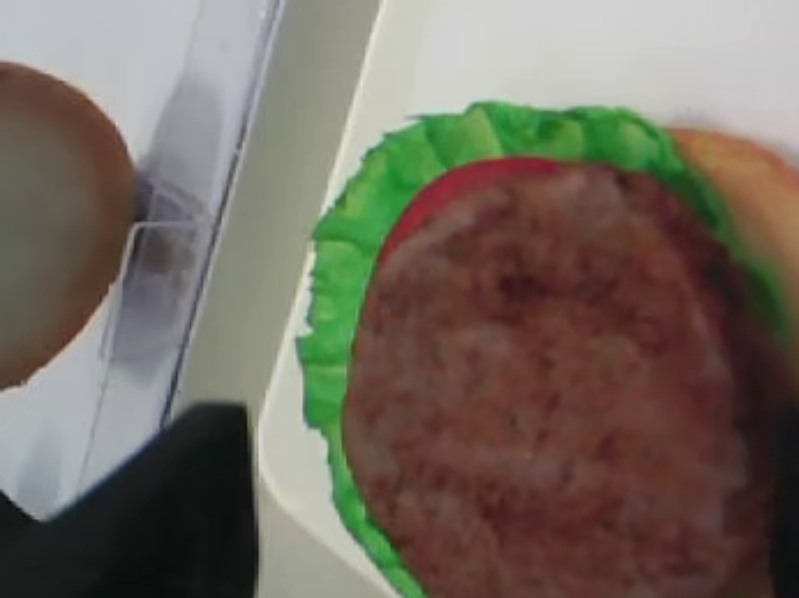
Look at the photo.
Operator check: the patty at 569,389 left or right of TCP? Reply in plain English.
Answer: The lateral correction needed for the patty at 569,389 is to the right.
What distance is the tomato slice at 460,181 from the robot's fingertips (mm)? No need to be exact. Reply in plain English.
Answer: From the fingertips, the distance to the tomato slice at 460,181 comes to 107mm.
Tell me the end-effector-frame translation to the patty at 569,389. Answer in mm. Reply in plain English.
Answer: Using the gripper's own axes, the move from the fingertips to the patty at 569,389 is 10mm right, 32mm down and 77mm forward.
